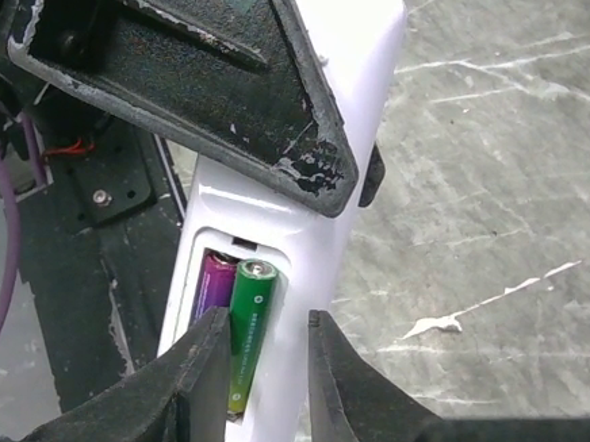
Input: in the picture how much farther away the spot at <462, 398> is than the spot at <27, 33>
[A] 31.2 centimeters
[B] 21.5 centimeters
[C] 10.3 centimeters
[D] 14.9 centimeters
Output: [B]
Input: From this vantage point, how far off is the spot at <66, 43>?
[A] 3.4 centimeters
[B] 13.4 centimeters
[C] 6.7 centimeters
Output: [B]
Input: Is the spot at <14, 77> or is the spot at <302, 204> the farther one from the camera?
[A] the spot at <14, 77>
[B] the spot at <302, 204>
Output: [A]
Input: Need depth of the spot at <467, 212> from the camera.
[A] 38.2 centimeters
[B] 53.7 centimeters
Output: [A]
